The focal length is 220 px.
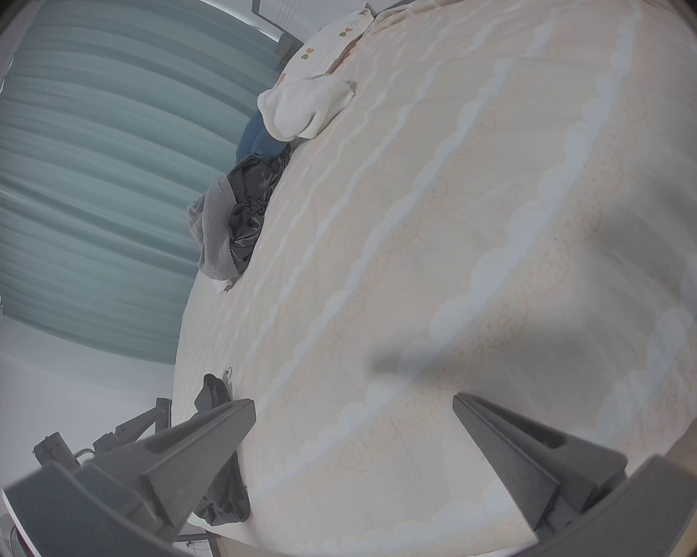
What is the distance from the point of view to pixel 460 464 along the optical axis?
7.0 centimetres

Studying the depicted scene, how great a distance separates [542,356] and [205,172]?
1.74 m

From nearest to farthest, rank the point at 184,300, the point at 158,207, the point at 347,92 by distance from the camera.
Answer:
the point at 347,92 < the point at 158,207 < the point at 184,300

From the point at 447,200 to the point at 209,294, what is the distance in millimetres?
754

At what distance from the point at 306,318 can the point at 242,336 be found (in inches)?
6.78

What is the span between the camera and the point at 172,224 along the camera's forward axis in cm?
133.2

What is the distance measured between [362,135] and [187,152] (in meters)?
1.54

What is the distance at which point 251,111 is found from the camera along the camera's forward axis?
1128 mm

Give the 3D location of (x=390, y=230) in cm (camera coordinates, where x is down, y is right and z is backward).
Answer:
(-3.3, 2.9, -14.7)

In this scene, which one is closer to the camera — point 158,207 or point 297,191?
point 297,191

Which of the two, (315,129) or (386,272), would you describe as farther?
(315,129)

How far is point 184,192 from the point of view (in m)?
1.25

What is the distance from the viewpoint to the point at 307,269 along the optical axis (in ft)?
0.70

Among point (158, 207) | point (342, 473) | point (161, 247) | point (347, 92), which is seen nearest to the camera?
point (342, 473)

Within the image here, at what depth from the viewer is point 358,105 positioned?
0.866 ft

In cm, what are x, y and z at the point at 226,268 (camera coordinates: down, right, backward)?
(-2.0, -22.2, -36.5)

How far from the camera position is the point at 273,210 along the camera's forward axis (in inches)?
14.60

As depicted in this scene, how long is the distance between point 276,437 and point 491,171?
0.875 feet

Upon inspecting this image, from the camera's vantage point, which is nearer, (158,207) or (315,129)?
(315,129)

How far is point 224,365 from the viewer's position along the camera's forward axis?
1.094 feet

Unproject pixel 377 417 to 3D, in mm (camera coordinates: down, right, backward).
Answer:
(78, 17, -109)

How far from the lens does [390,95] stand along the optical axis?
20.9 cm

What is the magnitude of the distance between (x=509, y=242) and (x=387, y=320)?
78 millimetres
